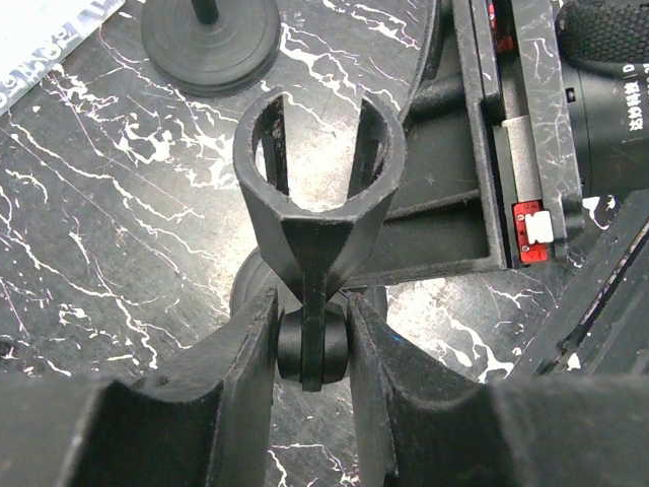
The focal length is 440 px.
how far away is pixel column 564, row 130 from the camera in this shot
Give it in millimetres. 126 mm.
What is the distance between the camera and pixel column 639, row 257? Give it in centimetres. 35.3 cm.
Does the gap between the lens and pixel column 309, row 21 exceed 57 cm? No.
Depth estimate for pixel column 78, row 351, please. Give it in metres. 0.314 m.
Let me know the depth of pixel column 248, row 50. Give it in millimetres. 337 mm.
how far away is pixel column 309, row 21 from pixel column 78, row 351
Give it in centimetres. 31.3 cm.
